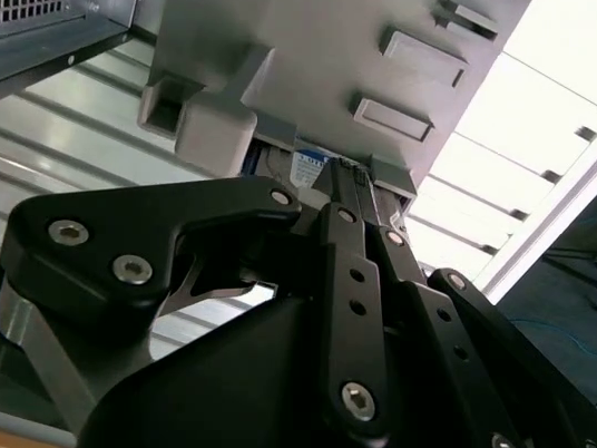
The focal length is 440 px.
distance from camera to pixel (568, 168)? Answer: 33.7 cm
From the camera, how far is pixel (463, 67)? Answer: 28.4 cm
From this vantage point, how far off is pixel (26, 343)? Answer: 8.0 cm
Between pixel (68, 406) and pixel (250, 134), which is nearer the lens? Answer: Pixel (68, 406)
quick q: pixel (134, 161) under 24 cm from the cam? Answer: No
